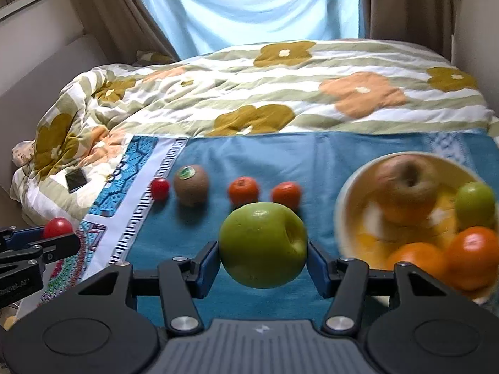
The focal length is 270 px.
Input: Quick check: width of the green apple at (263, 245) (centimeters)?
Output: 4.4cm.
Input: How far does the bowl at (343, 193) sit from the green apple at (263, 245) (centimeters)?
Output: 17.3cm.
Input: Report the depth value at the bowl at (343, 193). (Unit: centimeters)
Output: 26.9cm.
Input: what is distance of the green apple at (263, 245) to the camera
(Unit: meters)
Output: 0.120m.
